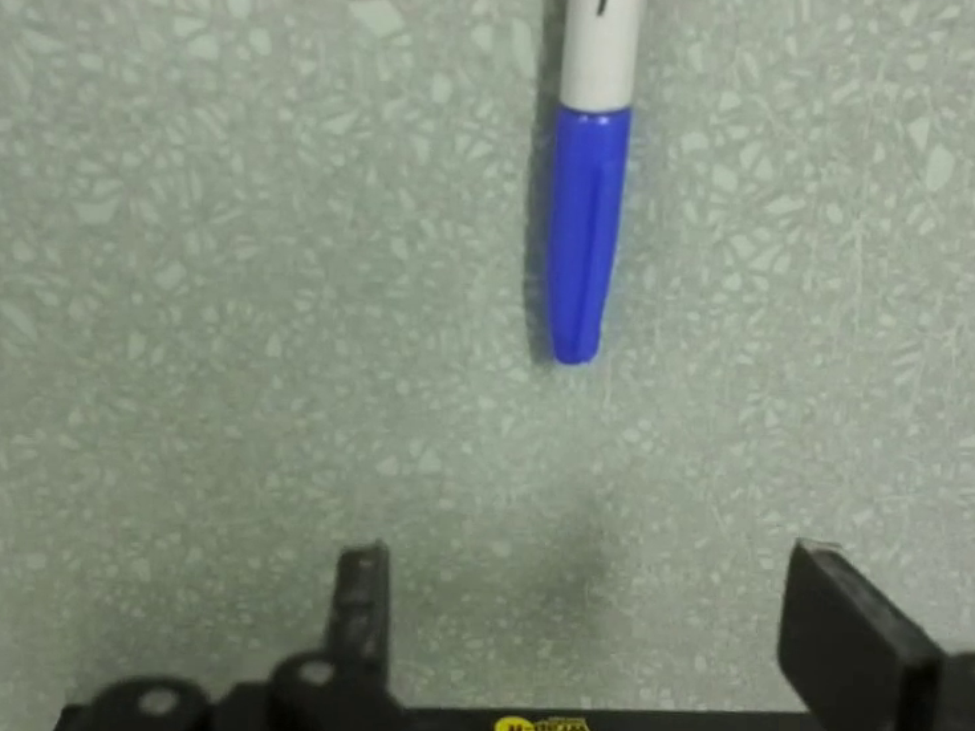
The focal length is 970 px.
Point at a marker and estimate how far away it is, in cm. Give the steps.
Pixel: (600, 40)
Edge pixels: (553, 174), (623, 182)
Size in pixels = √((623 − 553)² + (182 − 174)²) = 70 px
Actual size ≈ 1.2 cm
Distance = focal length × actual size ÷ size in pixels = 970 × 1.2 ÷ 70 = 16.6 cm
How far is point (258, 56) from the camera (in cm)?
16.9
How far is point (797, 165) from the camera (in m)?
0.180
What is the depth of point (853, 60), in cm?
16.8
